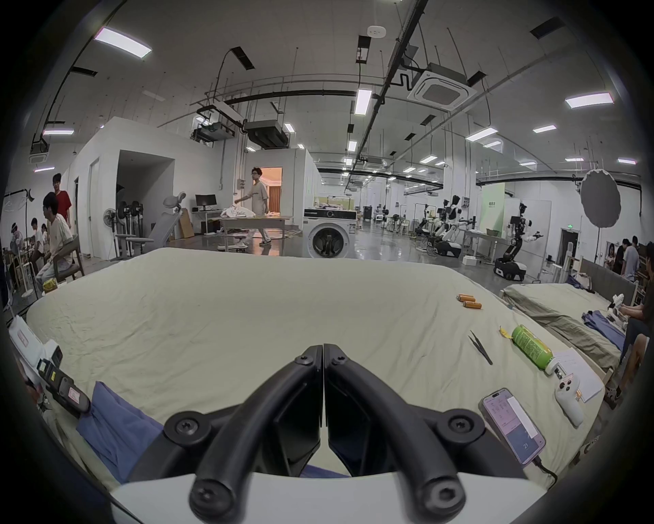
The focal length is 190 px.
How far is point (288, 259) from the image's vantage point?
1.020m

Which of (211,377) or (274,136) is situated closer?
(211,377)

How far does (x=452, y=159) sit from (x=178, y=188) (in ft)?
29.534

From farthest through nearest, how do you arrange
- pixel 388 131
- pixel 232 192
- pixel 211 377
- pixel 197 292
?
1. pixel 388 131
2. pixel 232 192
3. pixel 197 292
4. pixel 211 377

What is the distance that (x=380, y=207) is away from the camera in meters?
7.467

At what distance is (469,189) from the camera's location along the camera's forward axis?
545.4 cm

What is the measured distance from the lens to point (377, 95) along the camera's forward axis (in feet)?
10.699

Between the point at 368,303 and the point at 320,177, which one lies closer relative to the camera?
the point at 368,303

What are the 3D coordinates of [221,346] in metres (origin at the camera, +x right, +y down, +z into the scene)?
(-0.222, 0.176, 0.344)

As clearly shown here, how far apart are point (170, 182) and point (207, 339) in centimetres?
604.4

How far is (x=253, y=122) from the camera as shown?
15.401ft

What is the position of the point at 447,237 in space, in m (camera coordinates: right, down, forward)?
(3.036, -0.622, 4.280)

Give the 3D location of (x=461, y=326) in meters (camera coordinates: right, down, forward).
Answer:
(0.380, 0.180, 0.444)

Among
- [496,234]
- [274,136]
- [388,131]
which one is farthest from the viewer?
[388,131]

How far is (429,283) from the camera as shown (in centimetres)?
77.8

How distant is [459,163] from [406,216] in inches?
120.00

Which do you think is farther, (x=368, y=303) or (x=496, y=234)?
(x=496, y=234)

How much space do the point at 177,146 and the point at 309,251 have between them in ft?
17.850

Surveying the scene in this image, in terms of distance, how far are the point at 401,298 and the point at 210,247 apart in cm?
436.2

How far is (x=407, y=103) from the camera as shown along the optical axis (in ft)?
16.603

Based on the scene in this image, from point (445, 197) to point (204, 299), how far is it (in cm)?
764.0

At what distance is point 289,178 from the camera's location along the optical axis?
655.1 cm

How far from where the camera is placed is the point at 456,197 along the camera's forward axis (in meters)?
4.019
